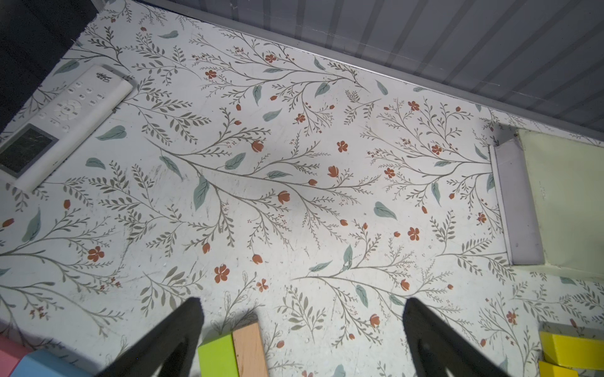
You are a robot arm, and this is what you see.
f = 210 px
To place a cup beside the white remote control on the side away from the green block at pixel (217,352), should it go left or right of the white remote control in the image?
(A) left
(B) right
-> (A)
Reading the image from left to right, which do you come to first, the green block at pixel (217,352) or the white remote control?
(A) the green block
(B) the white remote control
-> (B)
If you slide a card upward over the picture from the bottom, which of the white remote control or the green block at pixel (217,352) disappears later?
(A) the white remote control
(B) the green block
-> (A)
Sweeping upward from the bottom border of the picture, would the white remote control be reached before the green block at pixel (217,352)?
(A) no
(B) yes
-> (A)
